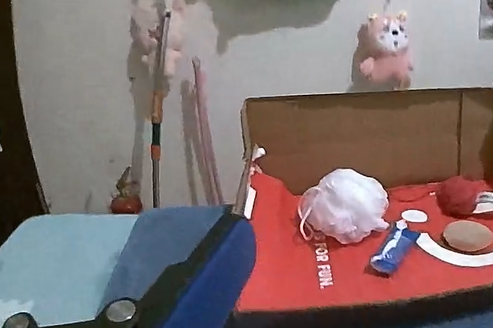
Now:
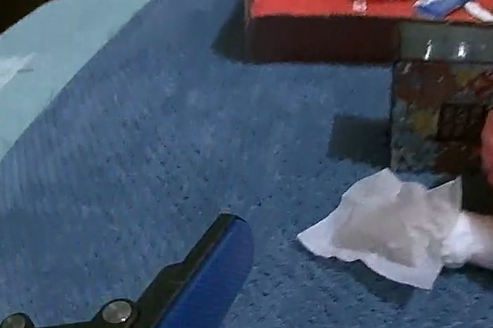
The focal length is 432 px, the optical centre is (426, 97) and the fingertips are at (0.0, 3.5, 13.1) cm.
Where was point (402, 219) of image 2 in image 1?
out of view
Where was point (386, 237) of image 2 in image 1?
out of view
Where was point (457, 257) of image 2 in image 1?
out of view
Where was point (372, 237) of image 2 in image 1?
out of view
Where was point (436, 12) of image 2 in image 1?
[391, 262]
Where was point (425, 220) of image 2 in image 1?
out of view
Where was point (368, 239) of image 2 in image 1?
out of view
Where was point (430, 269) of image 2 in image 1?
out of view
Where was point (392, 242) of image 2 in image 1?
out of view
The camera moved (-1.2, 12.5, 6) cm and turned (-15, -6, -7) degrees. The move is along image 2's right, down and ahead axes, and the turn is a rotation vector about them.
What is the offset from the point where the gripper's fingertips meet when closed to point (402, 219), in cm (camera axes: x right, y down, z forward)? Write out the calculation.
In image 1: out of view, so can't triangulate
Depth by eye ≈ 16.9 cm
Right of the camera = (x − centre x) × depth / focal length = (402 − 426) × 16.9 / 432 = -0.9 cm
Down from the camera = (y − centre y) × depth / focal length = (219 − 97) × 16.9 / 432 = 4.8 cm
From the fingertips = (right, down, depth) − fingertips = (-0.9, 4.8, 16.9) − (0.0, 3.5, 13.1) = (-0.9, 1.3, 3.8) cm
Is that point where the fingertips would close? no
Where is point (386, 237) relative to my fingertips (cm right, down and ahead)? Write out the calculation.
In image 1: out of view, so can't triangulate
Depth by eye ≈ 16.2 cm
Right of the camera ≈ -1.6 cm
Down from the camera ≈ 5.5 cm
From the fingertips = (right, down, depth) − fingertips = (-1.6, 5.5, 16.2) − (0.0, 3.5, 13.1) = (-1.6, 2.0, 3.1) cm
Is that point where the fingertips would close? no
